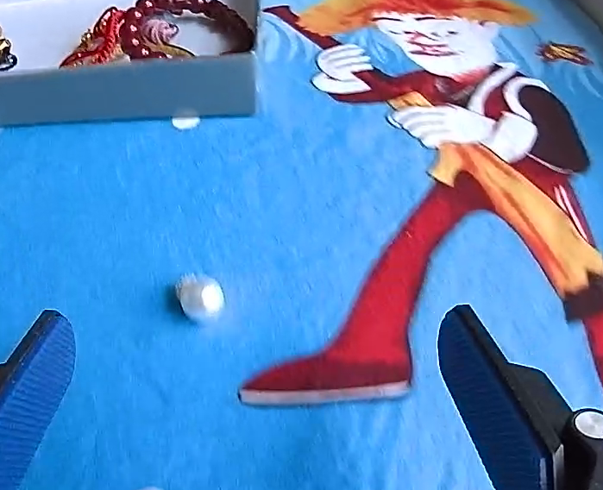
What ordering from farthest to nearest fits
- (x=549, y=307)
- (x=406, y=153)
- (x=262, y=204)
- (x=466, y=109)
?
(x=466, y=109) → (x=406, y=153) → (x=262, y=204) → (x=549, y=307)

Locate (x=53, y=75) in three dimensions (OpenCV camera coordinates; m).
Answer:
(-0.111, -0.074, 0.211)

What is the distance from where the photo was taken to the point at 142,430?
146mm

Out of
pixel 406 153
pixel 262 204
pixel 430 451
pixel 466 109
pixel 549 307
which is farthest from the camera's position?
pixel 466 109

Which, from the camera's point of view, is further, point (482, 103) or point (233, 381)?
point (482, 103)

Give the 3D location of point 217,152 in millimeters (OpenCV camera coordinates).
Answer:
(-36, -40, 226)

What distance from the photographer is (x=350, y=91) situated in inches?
10.16

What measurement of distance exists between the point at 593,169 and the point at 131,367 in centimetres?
21.7

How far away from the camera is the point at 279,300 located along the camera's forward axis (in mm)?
178

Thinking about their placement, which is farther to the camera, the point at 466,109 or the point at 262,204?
the point at 466,109

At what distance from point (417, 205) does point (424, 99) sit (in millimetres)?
75

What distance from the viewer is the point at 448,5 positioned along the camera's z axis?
0.335 meters

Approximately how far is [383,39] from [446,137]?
3.61 inches

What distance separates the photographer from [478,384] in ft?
0.318

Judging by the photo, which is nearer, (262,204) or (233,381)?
(233,381)

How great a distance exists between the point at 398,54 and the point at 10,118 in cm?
21.1

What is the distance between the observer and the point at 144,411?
0.150 m

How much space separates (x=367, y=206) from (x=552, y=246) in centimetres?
7.7

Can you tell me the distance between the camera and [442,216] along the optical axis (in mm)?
204

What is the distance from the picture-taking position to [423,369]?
163mm

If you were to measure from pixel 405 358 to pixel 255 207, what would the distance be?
8.2 cm

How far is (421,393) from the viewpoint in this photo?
15.7 cm

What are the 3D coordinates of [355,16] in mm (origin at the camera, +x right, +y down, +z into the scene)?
(36, -142, 311)
